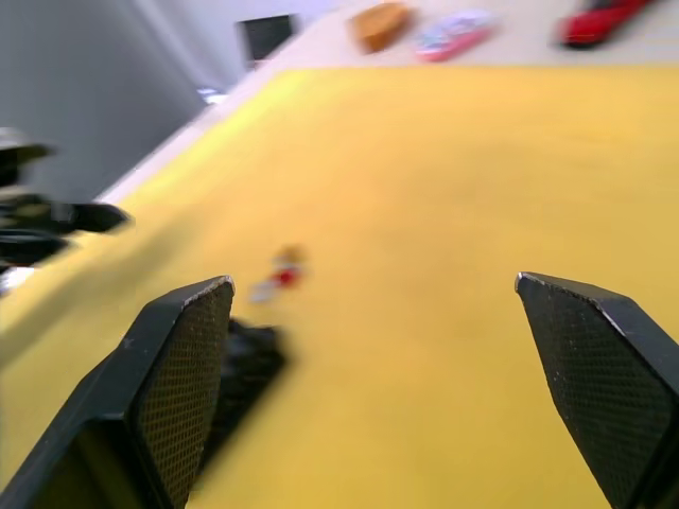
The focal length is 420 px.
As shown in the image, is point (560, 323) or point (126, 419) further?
point (560, 323)

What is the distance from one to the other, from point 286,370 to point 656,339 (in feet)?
0.659

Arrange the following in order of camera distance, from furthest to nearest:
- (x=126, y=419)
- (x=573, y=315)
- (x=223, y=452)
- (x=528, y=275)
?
(x=223, y=452) > (x=528, y=275) > (x=573, y=315) > (x=126, y=419)

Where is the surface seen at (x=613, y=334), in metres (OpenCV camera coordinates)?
(0.044, 0.013, 0.067)

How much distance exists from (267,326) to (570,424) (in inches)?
8.36

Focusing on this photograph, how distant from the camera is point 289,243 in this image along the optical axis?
32.3cm

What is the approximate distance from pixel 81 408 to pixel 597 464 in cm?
8.4

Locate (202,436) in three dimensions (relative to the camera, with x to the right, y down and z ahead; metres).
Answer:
(-0.026, 0.035, 0.078)

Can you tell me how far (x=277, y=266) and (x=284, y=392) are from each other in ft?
0.345

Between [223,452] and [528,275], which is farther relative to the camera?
[223,452]

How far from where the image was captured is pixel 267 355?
0.239 m

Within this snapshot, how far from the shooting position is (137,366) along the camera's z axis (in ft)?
0.199

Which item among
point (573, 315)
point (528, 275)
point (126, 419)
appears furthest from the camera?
point (528, 275)

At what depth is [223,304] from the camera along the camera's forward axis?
3.81 inches

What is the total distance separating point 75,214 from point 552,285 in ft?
1.404

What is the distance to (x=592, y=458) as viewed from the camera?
0.240 feet

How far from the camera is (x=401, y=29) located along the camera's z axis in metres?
0.559

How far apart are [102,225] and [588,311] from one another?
0.438m

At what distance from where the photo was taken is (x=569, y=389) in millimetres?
81

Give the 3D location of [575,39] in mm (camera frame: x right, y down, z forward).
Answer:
(202, -184, 355)

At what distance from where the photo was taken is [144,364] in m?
0.061

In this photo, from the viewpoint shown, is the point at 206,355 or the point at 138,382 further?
the point at 206,355

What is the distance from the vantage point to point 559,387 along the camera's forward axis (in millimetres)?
85
